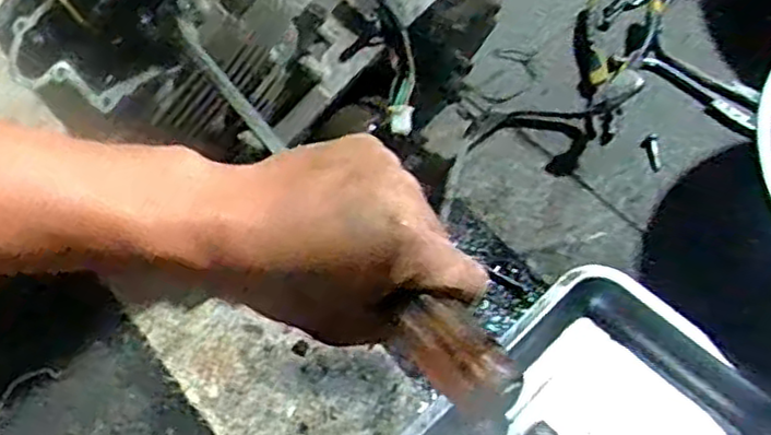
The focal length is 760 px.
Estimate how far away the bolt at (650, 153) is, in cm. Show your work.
Opposite edges: (650, 134), (654, 172)
True size ≈ 4.0 cm
Apparent size = √((654 - 650)² + (172 - 134)²) = 38 px
Distance = focal length · true size / apparent size = 760 · 4.0 / 38 = 80.0 cm
